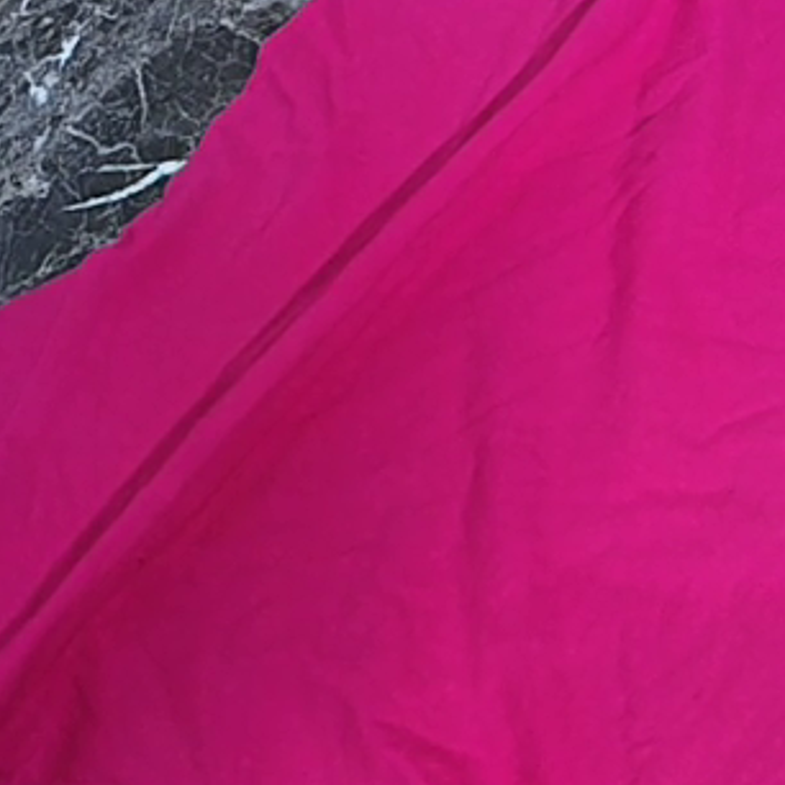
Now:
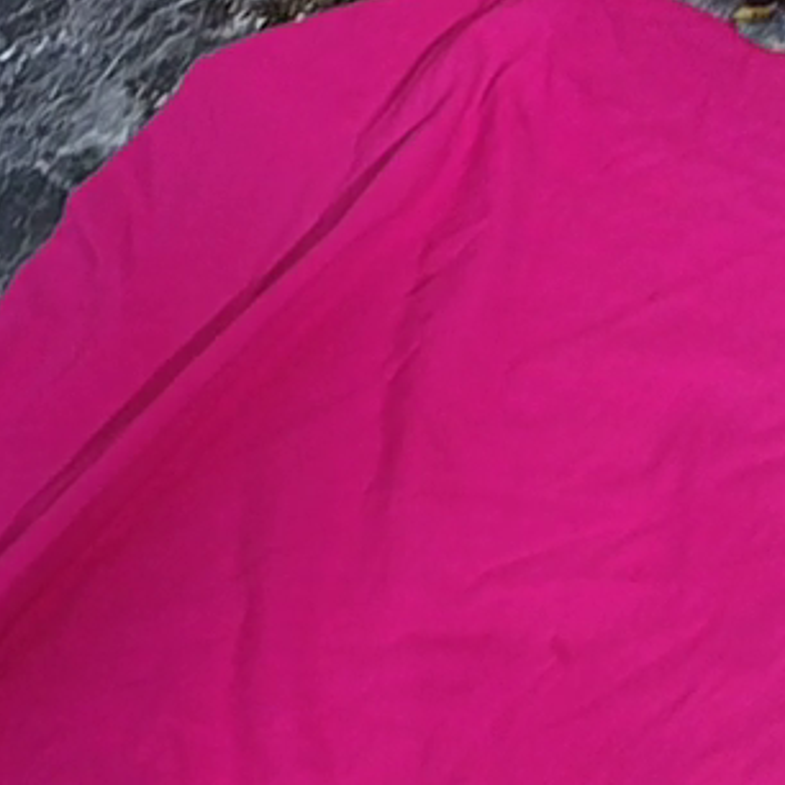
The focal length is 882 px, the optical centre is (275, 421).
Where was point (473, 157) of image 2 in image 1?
out of view
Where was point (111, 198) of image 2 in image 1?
[306, 48]
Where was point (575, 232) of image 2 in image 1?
out of view
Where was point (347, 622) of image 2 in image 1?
[582, 476]
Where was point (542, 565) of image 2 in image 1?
[784, 418]
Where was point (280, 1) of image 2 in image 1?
out of view
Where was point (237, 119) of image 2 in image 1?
out of view
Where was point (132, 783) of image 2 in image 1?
[349, 656]
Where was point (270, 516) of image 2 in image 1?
[497, 365]
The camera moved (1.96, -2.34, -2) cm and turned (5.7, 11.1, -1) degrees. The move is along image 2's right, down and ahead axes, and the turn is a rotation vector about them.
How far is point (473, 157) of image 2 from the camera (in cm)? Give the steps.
In image 1: out of view, so can't triangulate
Estimated depth: about 37.1 cm
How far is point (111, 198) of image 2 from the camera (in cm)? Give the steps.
In image 1: (306, 48)
Lens distortion: too large to triangulate
Estimated depth: about 38.8 cm
